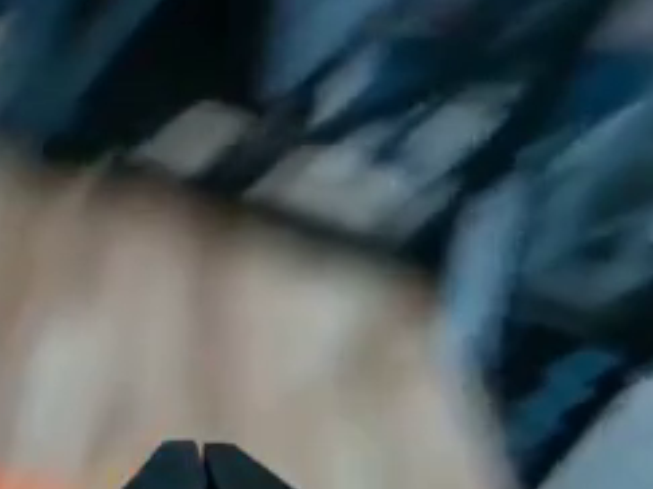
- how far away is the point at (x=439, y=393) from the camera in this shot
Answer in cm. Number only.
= 59.9
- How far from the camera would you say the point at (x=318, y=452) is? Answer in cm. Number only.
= 49.3
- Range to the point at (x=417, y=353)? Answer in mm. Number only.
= 627
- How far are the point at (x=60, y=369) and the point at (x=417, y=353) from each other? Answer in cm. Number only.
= 27.1
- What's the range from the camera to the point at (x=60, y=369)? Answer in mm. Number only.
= 447
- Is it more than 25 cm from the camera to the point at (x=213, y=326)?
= yes
